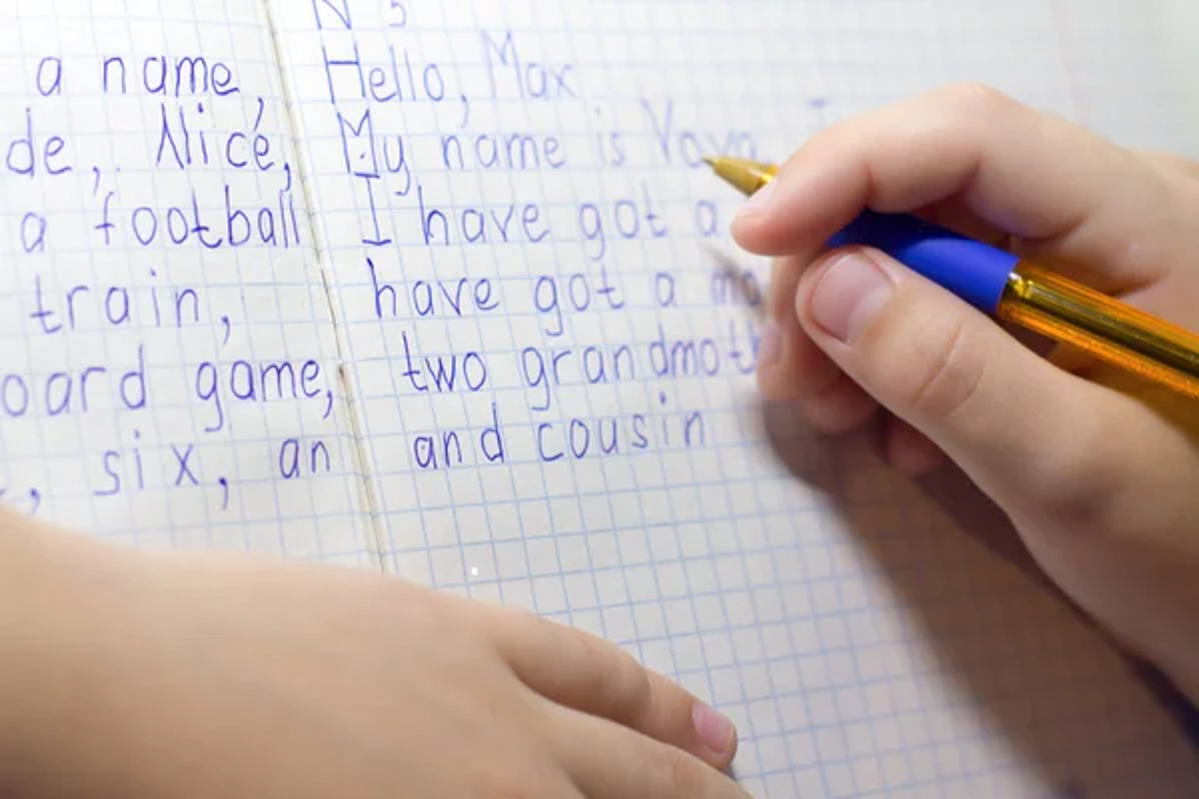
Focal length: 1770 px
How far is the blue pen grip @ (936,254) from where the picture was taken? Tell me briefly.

Roughly 25.8cm from the viewpoint.

